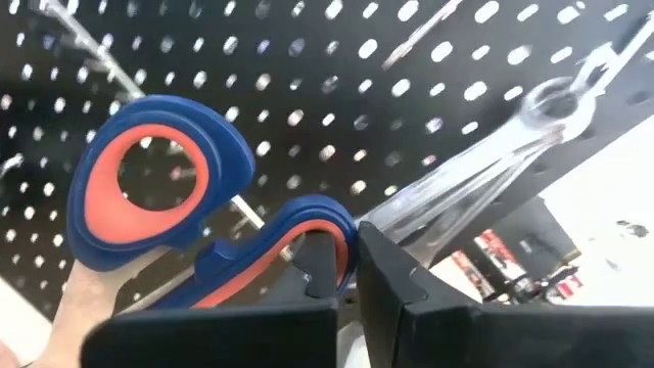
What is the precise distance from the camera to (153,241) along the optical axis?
11.0 centimetres

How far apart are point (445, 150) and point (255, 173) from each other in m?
0.10

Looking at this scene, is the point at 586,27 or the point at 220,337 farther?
the point at 586,27

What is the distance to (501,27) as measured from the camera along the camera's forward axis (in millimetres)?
158

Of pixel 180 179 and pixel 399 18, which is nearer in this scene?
pixel 399 18

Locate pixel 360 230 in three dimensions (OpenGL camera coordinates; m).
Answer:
(0.010, -0.014, -0.098)

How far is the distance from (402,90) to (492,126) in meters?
0.05

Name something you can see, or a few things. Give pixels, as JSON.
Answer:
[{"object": "scissors", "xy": [195, 219]}]

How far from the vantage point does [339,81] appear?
0.17m

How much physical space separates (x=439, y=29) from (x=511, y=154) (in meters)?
0.07

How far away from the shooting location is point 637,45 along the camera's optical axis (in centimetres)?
15.1

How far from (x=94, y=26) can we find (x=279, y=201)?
0.14 metres

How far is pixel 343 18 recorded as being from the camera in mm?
168

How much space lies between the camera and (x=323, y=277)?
0.225 ft

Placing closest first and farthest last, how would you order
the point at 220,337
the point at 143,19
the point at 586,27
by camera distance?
1. the point at 220,337
2. the point at 586,27
3. the point at 143,19

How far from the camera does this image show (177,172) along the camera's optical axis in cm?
20.0

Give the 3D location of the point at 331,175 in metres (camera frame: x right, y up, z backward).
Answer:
(0.003, 0.004, -0.184)

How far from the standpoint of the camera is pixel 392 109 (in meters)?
0.17
